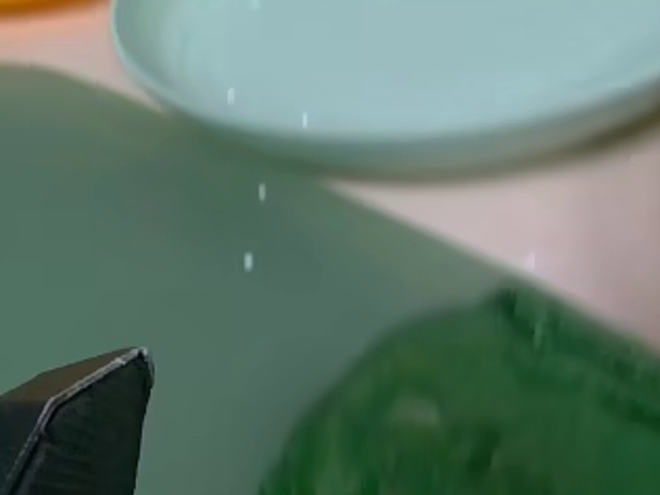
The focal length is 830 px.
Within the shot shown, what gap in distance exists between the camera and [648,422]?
0.257 ft

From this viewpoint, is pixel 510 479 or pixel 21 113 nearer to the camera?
pixel 510 479

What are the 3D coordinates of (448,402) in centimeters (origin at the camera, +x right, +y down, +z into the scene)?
(1.3, 1.7, 8.8)

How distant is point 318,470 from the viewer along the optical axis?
8.7cm

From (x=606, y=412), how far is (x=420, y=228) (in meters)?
0.10

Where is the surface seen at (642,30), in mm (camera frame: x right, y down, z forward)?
(78, -54, 208)

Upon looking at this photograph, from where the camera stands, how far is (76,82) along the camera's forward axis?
0.26m

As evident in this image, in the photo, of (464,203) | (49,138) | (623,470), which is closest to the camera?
(623,470)

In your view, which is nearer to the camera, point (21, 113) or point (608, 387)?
point (608, 387)

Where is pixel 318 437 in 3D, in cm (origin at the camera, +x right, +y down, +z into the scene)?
(-0.1, 2.1, 9.1)

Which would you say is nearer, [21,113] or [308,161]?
[308,161]

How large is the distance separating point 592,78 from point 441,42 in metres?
0.05

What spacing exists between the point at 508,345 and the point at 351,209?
0.336ft

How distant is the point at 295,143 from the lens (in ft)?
0.66

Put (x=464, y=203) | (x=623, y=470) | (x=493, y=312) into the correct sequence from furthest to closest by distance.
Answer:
(x=464, y=203)
(x=493, y=312)
(x=623, y=470)

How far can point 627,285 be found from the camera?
0.16 metres

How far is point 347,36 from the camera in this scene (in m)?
0.25

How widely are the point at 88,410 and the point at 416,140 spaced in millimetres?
127

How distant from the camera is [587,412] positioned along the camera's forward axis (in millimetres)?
82

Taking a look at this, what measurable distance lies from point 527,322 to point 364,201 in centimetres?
10.0

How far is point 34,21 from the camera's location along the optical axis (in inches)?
12.10

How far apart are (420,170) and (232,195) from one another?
1.83 inches

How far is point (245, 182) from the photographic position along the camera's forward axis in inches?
8.22
